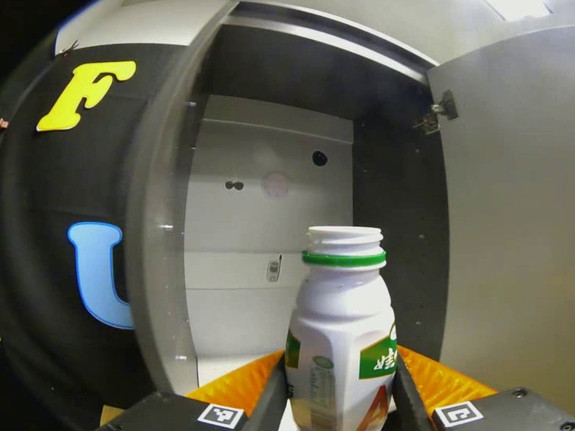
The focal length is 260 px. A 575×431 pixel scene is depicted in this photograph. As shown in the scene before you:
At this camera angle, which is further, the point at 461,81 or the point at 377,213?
the point at 377,213

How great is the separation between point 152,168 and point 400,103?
44.2cm

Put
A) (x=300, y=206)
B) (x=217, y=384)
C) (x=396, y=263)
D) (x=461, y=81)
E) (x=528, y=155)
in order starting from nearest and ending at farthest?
1. (x=217, y=384)
2. (x=528, y=155)
3. (x=461, y=81)
4. (x=396, y=263)
5. (x=300, y=206)

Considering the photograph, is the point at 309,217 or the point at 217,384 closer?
the point at 217,384

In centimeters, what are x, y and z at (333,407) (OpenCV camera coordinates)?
(1.5, 9.8, 8.1)

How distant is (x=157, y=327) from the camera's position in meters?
0.15

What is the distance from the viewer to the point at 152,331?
0.14m

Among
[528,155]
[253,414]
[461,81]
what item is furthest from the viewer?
[461,81]

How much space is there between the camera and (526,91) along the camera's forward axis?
0.16 metres

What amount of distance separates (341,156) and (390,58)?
0.29 metres

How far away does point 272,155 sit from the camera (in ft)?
1.69

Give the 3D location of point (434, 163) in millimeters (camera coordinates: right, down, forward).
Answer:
(220, -96, 330)

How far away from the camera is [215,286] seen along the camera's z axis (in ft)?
1.45

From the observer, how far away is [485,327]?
0.691 ft

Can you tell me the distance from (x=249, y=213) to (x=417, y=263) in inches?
12.57

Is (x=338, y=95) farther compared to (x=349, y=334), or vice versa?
(x=338, y=95)

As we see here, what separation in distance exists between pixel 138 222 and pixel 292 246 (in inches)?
14.65

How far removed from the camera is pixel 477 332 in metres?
0.22

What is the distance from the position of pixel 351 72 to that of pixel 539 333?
49.7cm

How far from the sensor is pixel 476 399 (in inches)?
1.84

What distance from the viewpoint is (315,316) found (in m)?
0.09

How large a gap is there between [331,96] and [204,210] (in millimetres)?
355

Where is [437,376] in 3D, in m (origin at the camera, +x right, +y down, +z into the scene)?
(0.065, 0.085, 0.079)
